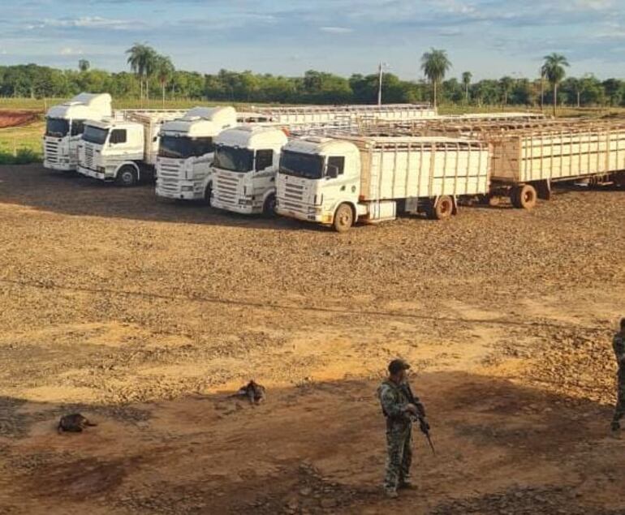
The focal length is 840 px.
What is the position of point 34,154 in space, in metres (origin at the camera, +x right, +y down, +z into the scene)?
(-13.80, -5.12, 41.88)

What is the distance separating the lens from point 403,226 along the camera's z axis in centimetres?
2433

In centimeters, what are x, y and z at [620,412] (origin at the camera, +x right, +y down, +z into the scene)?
(354, 178, 970)

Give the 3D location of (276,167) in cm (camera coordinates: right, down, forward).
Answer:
(-107, -266, 2491)

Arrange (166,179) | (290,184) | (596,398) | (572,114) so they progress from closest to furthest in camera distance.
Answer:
(596,398), (290,184), (166,179), (572,114)

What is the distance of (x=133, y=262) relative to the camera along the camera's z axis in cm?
1912

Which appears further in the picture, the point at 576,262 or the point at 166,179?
the point at 166,179

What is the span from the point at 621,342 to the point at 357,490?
12.0 feet

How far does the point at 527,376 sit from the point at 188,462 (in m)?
5.24

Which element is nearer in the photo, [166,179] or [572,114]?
[166,179]

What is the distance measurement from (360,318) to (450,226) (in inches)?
405

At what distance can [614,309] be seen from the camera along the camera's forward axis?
1541 centimetres

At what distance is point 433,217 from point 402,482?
17.8 metres

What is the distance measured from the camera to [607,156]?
99.8ft

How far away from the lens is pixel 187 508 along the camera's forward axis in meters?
7.96

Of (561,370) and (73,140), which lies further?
(73,140)

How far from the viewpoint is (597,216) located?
1021 inches

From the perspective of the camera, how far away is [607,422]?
33.1 feet

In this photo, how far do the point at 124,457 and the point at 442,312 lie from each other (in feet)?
24.9

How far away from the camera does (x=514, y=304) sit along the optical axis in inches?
620

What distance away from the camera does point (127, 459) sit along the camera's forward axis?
29.7 feet

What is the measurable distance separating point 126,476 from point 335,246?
42.6 ft

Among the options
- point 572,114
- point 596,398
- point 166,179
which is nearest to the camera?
point 596,398
